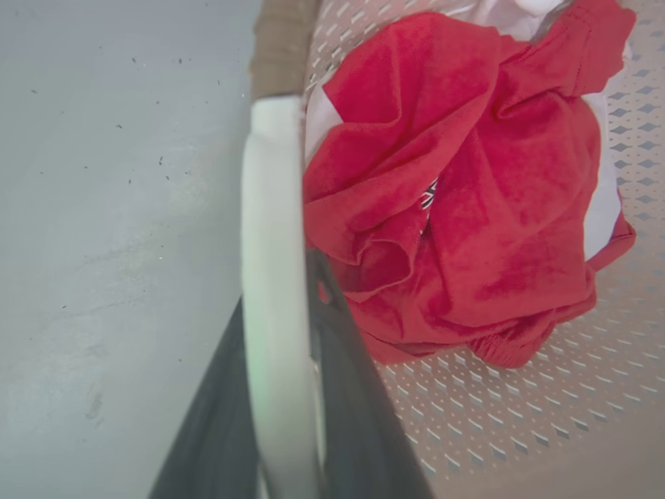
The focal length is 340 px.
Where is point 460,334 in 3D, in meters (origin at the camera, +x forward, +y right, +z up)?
(0.204, 0.073, -0.049)

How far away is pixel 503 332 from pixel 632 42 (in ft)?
0.68

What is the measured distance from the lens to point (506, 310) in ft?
0.64

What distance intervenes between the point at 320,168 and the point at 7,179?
0.21 metres

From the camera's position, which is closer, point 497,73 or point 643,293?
point 497,73

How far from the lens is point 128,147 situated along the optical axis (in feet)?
0.71

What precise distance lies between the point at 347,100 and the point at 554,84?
0.389 ft

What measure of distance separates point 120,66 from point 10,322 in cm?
19.8

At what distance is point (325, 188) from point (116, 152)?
15.1 centimetres

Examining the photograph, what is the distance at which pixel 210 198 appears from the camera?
235mm

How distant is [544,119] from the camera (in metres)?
0.19

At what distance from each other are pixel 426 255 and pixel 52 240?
24.8cm

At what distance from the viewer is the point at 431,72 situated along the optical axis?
176 mm

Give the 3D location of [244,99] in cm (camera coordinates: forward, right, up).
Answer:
(22.5, -6.0, 10.3)

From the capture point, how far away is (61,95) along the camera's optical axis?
0.20m

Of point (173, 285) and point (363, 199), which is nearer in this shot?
point (363, 199)

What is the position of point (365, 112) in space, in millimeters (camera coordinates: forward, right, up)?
(182, 17, 74)

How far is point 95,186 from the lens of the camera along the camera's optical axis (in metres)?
0.22

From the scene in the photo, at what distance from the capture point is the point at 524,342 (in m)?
0.21

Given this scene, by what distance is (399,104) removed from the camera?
0.18 meters
